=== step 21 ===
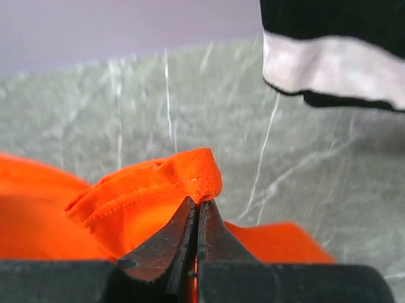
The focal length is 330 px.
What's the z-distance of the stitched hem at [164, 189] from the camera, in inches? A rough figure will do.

Roughly 7 in

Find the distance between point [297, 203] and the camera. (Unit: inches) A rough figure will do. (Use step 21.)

Roughly 18 in

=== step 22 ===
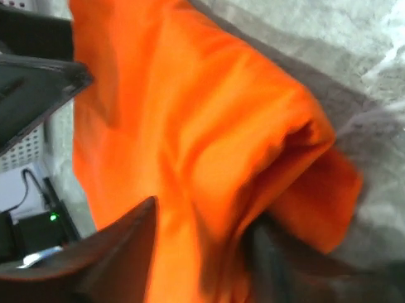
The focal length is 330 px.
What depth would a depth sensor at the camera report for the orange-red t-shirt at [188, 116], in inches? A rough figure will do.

Roughly 5 in

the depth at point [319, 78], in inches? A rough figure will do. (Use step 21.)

Roughly 12 in

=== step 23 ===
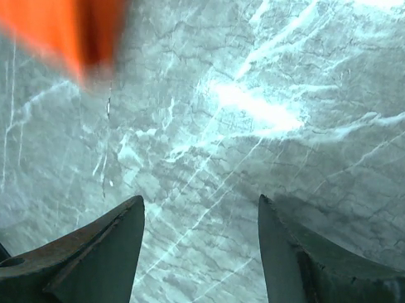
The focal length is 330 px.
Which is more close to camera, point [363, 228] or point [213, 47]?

Point [363, 228]

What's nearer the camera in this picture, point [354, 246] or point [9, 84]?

Point [354, 246]

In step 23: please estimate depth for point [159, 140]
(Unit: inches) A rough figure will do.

Roughly 7 in

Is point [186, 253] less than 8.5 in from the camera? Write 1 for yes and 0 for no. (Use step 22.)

1

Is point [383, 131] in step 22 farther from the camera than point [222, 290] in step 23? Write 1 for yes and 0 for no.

0

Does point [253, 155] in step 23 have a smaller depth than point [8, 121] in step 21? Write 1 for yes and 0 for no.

1

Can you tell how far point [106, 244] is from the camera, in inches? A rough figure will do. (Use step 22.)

Roughly 4 in

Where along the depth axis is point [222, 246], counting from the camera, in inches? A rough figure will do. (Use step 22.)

Roughly 5 in

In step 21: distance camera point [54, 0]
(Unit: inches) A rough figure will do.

Roughly 21 in

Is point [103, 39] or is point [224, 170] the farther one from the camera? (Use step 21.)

Point [103, 39]

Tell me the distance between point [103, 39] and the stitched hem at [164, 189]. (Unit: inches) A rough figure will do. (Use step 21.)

Roughly 21 in

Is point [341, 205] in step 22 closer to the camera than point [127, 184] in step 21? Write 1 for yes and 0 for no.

1

